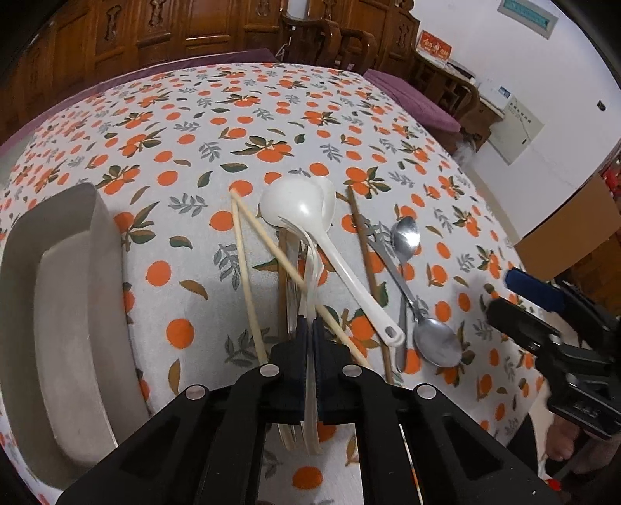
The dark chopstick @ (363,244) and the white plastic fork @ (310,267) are 61mm apart.
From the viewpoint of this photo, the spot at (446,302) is 204mm away.
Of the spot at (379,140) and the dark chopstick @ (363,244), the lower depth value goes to the dark chopstick @ (363,244).
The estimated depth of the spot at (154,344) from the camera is 131mm.
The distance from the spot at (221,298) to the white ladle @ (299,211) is 88mm.
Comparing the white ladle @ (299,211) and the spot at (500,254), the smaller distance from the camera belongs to the white ladle @ (299,211).
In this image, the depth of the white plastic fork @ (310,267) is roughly 176mm.
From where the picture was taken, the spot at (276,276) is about 176mm away.
